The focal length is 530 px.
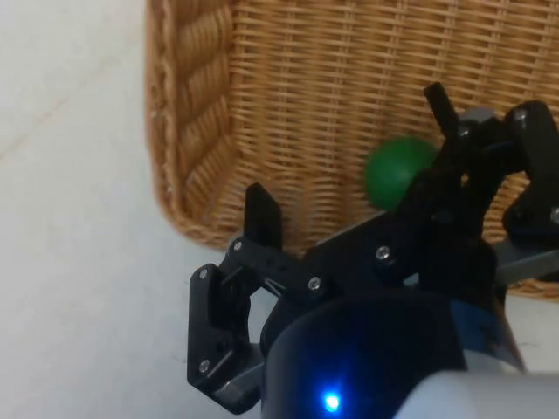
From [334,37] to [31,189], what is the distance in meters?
0.214

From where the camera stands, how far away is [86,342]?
1.295 ft

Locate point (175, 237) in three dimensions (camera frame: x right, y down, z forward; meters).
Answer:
(-0.070, 0.013, 0.352)

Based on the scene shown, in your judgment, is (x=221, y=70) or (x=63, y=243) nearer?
(x=221, y=70)

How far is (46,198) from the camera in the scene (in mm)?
347

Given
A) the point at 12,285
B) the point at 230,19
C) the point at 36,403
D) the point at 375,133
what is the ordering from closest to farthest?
the point at 230,19 → the point at 375,133 → the point at 12,285 → the point at 36,403

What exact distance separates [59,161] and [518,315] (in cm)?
31.5

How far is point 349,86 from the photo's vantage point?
0.287m

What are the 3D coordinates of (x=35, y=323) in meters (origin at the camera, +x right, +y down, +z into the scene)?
(-0.179, 0.076, 0.391)

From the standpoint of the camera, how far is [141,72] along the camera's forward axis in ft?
1.006

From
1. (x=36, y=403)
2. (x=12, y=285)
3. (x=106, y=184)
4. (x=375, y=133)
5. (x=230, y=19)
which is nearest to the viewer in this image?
(x=230, y=19)

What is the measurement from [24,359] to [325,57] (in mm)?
316

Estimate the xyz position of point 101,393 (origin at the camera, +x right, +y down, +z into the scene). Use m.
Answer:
(-0.139, 0.135, 0.415)

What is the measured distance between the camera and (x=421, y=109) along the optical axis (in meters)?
0.291

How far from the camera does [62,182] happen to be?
34.1cm

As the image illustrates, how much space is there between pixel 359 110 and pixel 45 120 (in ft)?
0.616

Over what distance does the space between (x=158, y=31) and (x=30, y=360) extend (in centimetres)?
29.2

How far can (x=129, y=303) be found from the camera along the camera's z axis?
0.377m

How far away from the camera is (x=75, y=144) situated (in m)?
0.329

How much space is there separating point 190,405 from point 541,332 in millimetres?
260

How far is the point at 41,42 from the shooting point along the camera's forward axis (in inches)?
11.96

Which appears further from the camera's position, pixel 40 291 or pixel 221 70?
pixel 40 291

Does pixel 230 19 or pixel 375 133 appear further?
pixel 375 133
